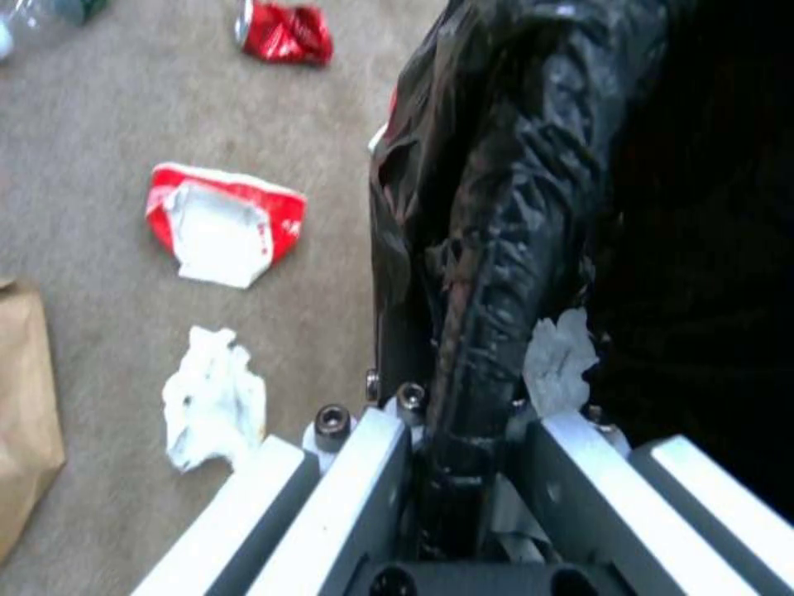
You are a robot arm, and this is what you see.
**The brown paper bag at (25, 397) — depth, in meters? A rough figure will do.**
The brown paper bag at (25, 397) is at a depth of 0.31 meters.

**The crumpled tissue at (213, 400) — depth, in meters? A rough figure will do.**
The crumpled tissue at (213, 400) is at a depth of 0.37 meters.

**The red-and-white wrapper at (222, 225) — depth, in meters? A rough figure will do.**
The red-and-white wrapper at (222, 225) is at a depth of 0.41 meters.

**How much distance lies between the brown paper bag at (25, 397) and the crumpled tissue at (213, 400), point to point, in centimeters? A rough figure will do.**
Measured point to point, the brown paper bag at (25, 397) and the crumpled tissue at (213, 400) are 13 centimeters apart.

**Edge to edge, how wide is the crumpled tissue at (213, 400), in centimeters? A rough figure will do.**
The physical width of the crumpled tissue at (213, 400) comes out to 9 centimeters.

